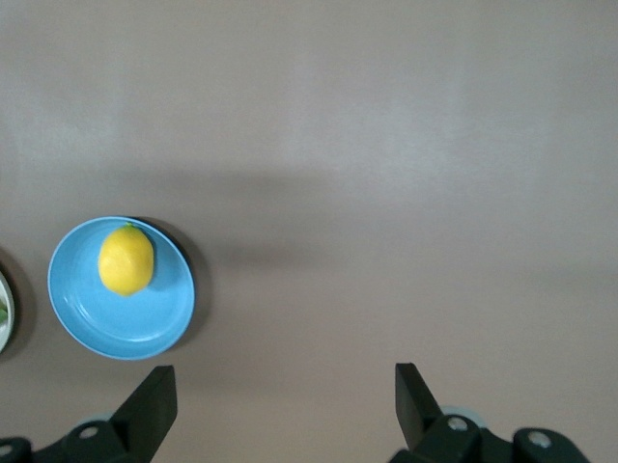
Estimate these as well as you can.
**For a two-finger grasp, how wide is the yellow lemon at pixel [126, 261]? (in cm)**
It measures about 8 cm.

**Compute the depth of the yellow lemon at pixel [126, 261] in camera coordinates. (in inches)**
Roughly 18 in.

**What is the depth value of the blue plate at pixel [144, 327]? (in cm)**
Its depth is about 52 cm.

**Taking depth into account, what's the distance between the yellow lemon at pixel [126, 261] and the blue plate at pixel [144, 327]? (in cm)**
That's roughly 12 cm.

